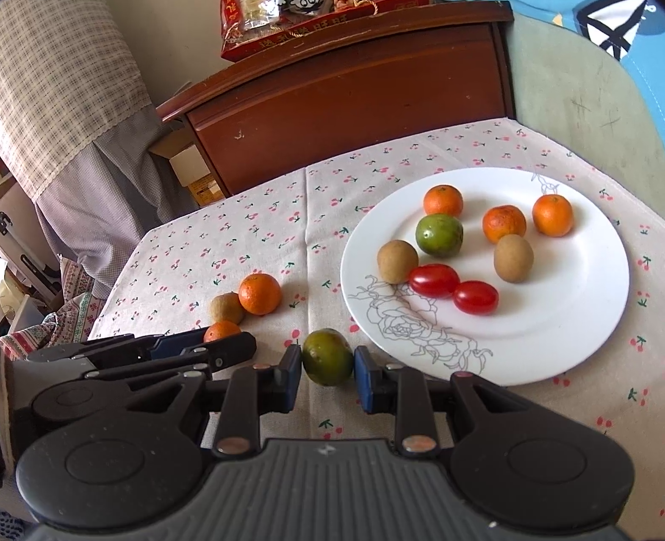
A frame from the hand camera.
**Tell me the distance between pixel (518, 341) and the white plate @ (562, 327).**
Approx. 2.8 centimeters

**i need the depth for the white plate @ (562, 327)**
Approx. 13.4 centimeters

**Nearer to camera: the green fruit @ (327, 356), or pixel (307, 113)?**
The green fruit @ (327, 356)

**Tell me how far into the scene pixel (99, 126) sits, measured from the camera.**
Approx. 44.1 centimeters

